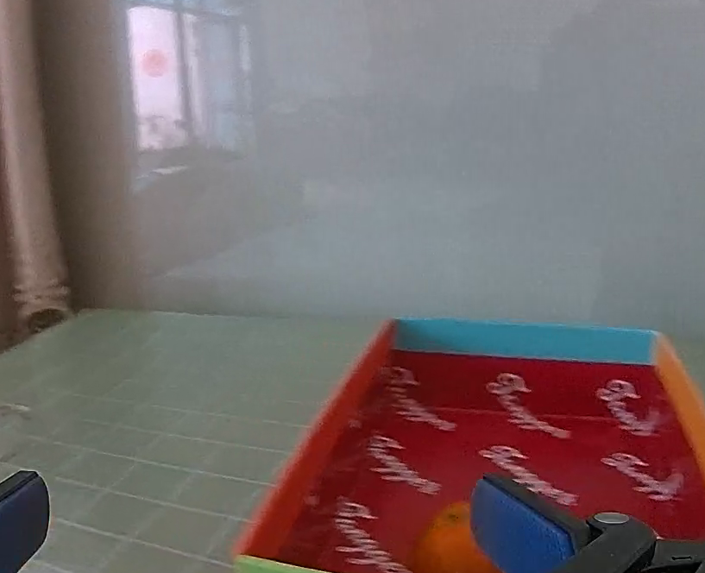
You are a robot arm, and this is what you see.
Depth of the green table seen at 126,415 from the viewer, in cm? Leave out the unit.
38.6
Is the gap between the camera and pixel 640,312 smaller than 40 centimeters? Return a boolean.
false
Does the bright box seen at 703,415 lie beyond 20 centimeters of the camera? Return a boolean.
true
